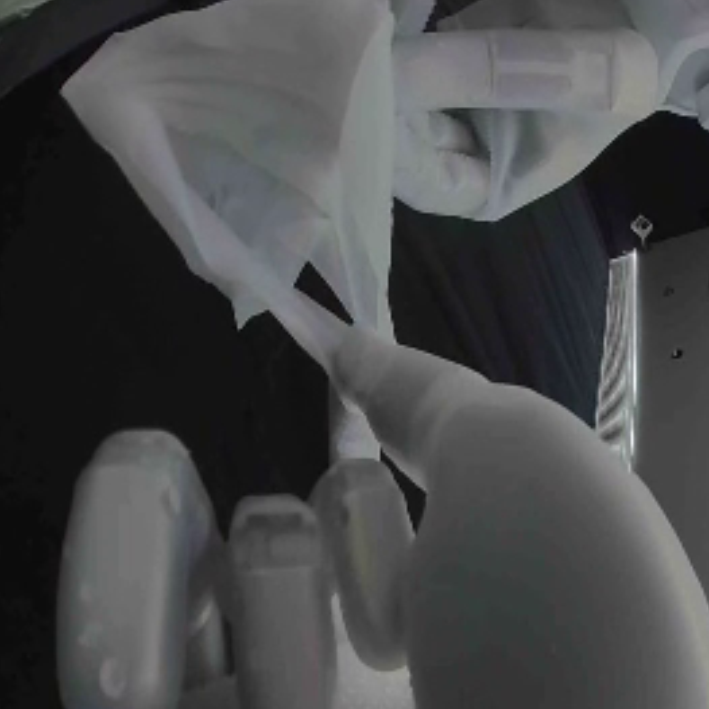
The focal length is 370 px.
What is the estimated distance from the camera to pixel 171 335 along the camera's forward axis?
1.735 feet

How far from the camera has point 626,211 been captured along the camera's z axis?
2.240 m

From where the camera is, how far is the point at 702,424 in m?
1.138

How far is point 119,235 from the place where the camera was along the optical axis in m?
0.500

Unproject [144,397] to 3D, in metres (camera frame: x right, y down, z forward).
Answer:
(-0.304, 0.035, 0.487)

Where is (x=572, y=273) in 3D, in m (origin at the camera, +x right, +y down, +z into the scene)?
(1.161, -0.408, 1.763)

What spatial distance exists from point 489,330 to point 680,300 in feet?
5.385

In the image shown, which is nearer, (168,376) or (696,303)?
(168,376)

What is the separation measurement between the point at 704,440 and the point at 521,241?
109.4 centimetres

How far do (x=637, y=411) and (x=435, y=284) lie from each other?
1.351 meters

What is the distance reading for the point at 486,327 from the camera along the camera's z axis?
3.731 ft

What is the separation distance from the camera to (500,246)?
4.180 ft

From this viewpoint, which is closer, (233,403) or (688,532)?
(233,403)

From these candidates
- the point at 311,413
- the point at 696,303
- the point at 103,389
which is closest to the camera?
the point at 103,389

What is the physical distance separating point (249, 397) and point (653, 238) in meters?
3.006

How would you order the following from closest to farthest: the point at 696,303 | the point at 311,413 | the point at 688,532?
1. the point at 311,413
2. the point at 688,532
3. the point at 696,303

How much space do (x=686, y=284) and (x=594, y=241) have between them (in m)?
0.687

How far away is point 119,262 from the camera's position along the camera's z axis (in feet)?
1.623

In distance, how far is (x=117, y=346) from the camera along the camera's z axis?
1.561 feet

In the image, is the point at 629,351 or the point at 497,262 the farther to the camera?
the point at 629,351

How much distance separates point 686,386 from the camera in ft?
4.344

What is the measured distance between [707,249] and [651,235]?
49.2 cm

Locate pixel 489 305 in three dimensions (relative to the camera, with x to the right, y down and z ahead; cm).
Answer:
(44.1, -14.1, 116.5)
